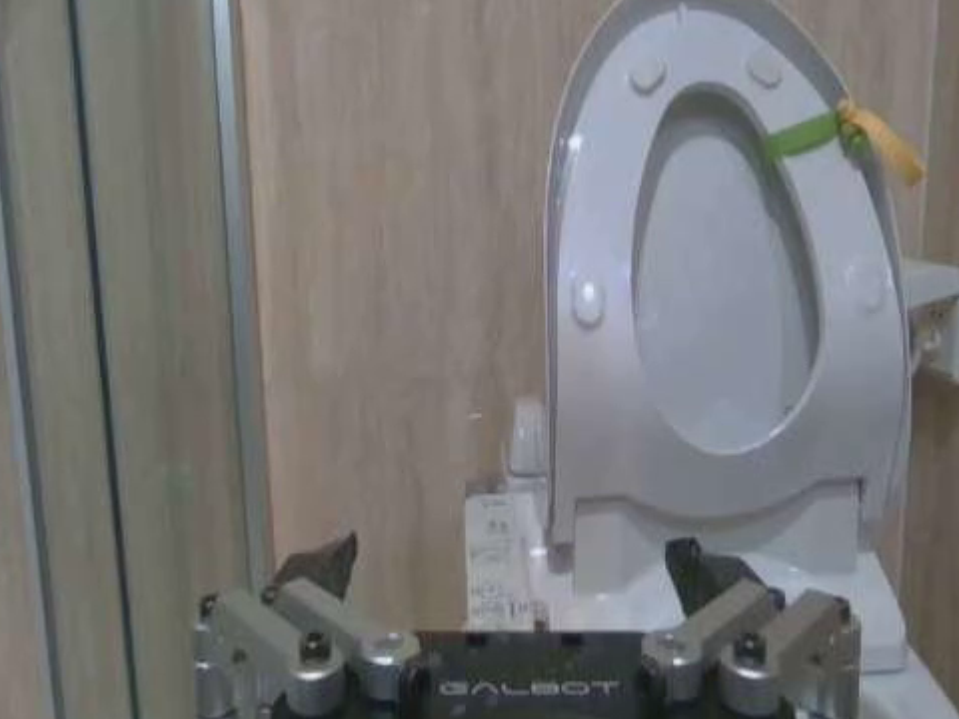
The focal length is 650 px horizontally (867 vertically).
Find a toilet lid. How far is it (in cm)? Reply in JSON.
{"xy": [728, 330], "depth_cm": 74.8}
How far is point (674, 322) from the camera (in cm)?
74.0
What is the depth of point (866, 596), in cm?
70.9
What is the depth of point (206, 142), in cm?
82.3
